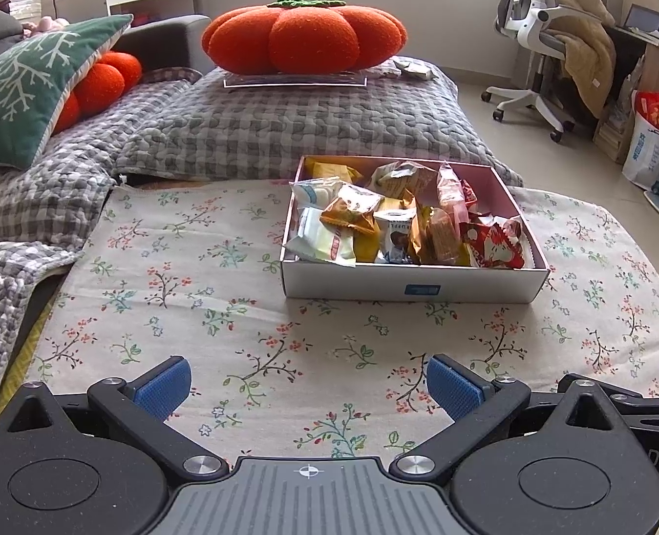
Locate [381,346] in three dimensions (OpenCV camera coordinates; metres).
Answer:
(0.044, 0.067, 0.301)

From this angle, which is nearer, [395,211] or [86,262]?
[395,211]

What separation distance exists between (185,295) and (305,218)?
138mm

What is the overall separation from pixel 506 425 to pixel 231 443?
21.4cm

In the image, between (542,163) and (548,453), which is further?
(542,163)

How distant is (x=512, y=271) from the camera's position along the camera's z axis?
0.297 metres

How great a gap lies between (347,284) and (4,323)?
13.18 inches

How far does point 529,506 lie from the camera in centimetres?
4.4

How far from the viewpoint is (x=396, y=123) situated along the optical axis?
1.547ft

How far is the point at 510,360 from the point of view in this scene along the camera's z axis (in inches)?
11.16

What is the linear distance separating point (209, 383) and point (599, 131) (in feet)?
7.171

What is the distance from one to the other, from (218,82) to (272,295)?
0.481 meters

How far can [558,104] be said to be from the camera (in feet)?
5.372

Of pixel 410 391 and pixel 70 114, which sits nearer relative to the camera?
pixel 410 391

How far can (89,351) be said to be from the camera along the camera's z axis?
27.6 cm

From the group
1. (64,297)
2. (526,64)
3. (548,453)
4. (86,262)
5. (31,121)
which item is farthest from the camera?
(526,64)

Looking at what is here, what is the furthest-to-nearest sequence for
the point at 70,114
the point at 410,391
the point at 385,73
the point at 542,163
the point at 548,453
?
the point at 542,163 → the point at 385,73 → the point at 70,114 → the point at 410,391 → the point at 548,453

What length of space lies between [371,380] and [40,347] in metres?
0.315

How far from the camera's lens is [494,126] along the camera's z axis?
153.6 cm

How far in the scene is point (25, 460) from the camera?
45 mm

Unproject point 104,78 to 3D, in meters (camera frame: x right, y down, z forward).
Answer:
(-0.424, -0.365, 0.530)

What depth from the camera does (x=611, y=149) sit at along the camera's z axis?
56.22 inches

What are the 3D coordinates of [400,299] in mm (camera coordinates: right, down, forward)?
(65, 30, 328)
